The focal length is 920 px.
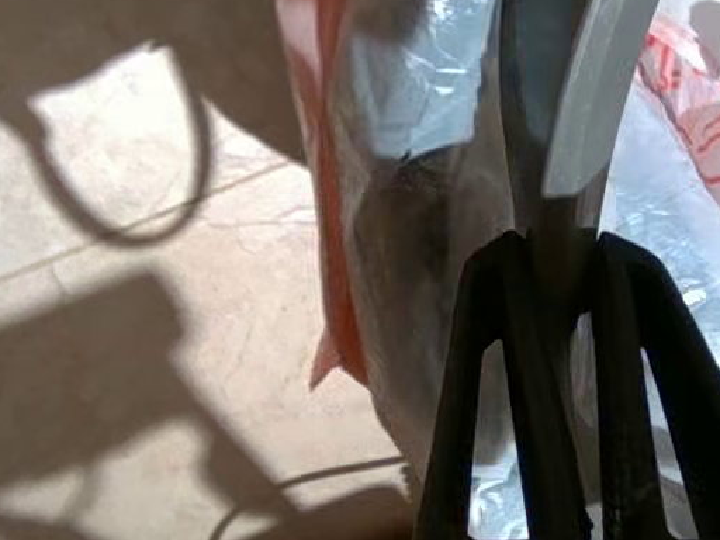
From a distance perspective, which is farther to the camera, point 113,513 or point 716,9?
point 113,513

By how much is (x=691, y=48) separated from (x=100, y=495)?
1.264 feet

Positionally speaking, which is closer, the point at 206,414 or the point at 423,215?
the point at 423,215

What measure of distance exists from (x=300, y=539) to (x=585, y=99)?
1.562 ft

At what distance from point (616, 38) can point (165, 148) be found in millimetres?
323

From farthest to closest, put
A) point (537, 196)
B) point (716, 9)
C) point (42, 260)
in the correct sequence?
point (42, 260) → point (716, 9) → point (537, 196)

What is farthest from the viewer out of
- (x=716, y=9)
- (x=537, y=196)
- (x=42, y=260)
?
(x=42, y=260)

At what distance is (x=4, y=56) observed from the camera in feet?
1.24

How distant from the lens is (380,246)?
14.7 cm

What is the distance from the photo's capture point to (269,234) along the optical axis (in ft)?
1.46

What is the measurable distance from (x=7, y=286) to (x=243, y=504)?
0.18m

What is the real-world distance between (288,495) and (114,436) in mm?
108

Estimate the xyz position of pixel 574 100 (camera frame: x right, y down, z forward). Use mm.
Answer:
(27, -22, 115)

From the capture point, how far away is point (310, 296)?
0.47 meters

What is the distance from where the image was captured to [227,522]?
1.737 ft

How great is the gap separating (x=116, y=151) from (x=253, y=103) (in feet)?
0.20

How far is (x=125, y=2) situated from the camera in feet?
1.25

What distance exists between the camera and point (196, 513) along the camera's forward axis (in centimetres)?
51.9

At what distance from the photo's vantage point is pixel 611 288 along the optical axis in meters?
0.12

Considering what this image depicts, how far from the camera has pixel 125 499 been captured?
502mm

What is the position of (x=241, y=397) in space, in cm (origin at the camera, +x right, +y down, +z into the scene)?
(-6.1, 6.7, 48.8)

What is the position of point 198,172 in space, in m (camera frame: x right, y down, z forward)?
(-0.070, -0.043, 0.422)
